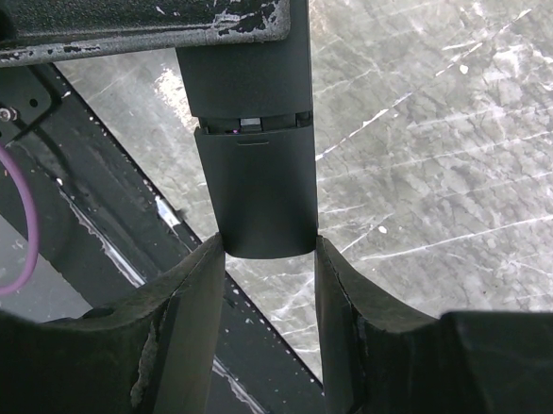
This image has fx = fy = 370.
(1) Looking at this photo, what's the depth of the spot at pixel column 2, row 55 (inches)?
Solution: That's 3.3 in.
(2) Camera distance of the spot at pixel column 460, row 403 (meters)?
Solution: Roughly 0.030 m from the viewpoint.
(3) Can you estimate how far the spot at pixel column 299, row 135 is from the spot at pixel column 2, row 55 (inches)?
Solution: Roughly 3.1 in.
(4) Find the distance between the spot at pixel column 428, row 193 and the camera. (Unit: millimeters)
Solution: That's 310 mm.
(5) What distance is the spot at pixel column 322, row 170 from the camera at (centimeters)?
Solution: Approximately 30.6 cm.
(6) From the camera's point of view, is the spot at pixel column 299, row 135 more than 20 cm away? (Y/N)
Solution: N
